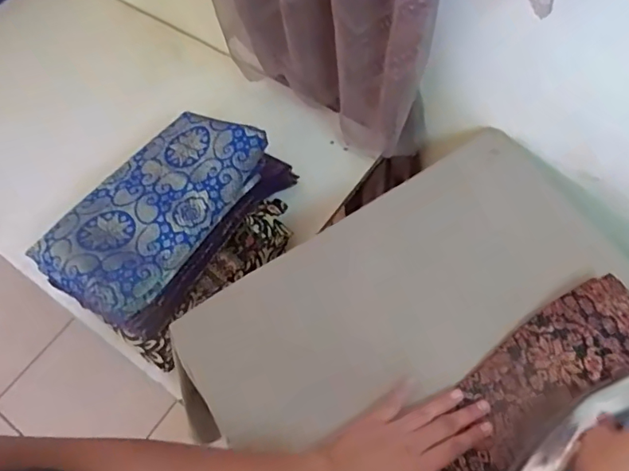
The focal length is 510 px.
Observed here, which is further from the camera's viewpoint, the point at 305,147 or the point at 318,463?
the point at 305,147

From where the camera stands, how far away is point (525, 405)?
1.637ft

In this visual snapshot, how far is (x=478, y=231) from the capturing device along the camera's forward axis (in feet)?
2.190

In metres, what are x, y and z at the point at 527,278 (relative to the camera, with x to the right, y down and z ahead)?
(0.290, 0.059, 0.693)

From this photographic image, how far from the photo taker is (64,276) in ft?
2.006

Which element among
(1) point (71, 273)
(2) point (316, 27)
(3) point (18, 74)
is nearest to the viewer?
(1) point (71, 273)

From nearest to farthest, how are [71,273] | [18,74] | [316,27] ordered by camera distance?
[71,273] → [316,27] → [18,74]

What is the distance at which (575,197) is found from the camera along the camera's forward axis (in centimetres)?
63.0

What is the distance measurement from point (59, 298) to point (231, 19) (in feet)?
1.519

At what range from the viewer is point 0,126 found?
0.936 meters

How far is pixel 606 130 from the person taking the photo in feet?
1.872

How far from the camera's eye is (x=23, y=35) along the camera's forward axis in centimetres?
94.8

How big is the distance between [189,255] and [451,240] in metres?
0.341

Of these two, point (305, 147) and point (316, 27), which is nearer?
point (316, 27)

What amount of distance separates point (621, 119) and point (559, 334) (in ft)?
0.796

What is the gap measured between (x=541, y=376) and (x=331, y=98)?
19.48 inches

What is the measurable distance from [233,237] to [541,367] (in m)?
0.392

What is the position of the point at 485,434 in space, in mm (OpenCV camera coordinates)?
(162, 189, 484)

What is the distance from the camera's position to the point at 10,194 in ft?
2.917

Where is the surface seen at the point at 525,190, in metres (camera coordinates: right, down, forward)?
(0.262, -0.056, 0.634)

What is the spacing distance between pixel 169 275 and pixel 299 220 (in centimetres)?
19.7

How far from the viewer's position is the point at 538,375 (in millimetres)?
510

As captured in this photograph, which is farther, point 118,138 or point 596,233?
point 118,138
